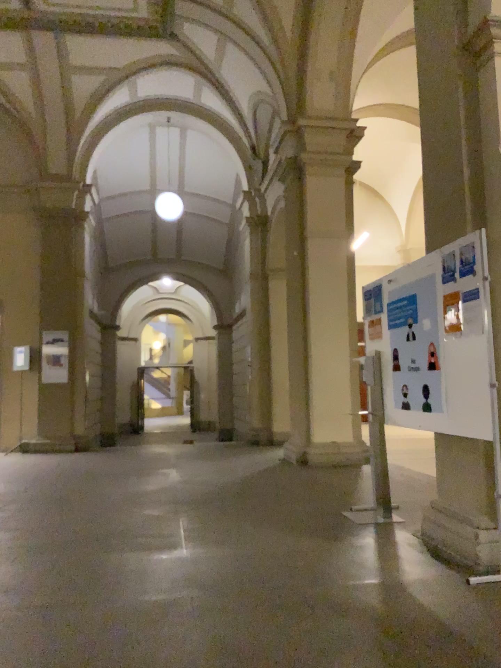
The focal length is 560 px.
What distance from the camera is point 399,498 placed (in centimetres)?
491

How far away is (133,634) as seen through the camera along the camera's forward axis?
2.45m

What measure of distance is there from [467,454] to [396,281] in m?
1.40

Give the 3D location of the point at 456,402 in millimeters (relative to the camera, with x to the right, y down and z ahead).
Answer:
(1317, 477, 3541)

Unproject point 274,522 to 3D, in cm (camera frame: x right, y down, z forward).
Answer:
(19, 151, 430)

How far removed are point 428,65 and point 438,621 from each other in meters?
3.52

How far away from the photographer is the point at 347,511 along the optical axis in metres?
4.61

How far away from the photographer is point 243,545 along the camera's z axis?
3705 millimetres

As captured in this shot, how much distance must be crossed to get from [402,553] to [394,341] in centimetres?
157

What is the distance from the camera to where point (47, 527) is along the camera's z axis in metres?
4.25

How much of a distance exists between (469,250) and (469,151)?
2.16 ft

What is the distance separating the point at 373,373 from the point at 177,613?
2808 millimetres

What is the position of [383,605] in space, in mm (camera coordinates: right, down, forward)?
(648, 1345, 2691)

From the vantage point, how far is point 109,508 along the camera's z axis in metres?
4.78

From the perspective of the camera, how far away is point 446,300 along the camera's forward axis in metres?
3.56

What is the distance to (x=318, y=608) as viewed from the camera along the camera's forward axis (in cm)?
267

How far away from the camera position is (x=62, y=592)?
2.94m
